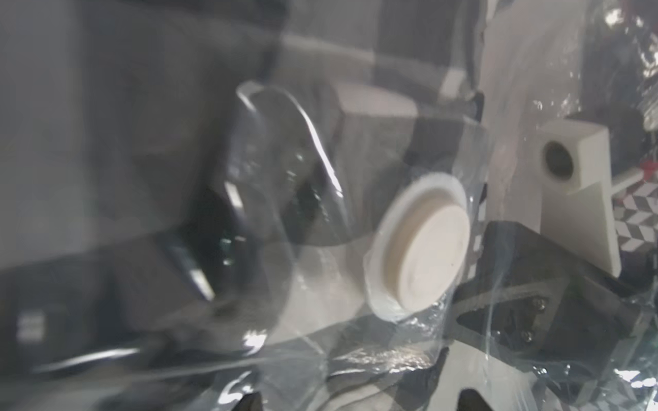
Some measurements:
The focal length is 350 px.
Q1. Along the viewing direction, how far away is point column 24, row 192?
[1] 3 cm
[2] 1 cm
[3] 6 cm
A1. 3

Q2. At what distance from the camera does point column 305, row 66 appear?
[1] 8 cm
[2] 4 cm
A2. 1

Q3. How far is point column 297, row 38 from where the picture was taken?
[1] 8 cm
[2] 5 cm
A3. 1

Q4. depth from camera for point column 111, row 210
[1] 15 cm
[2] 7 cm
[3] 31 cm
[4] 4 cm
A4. 2

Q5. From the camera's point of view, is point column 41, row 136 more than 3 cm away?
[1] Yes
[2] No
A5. 1

